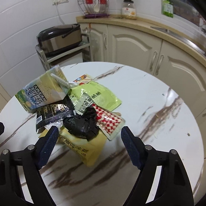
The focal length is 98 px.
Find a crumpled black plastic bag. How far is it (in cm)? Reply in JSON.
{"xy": [83, 125], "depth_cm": 13.3}
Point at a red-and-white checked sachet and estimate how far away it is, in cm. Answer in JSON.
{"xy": [108, 120], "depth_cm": 14.7}
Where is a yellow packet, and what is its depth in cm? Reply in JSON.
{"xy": [88, 147], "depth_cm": 13.4}
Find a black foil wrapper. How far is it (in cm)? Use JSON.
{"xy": [53, 116], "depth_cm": 15.3}
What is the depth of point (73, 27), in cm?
58.5
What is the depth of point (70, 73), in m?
0.273
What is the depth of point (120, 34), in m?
0.546
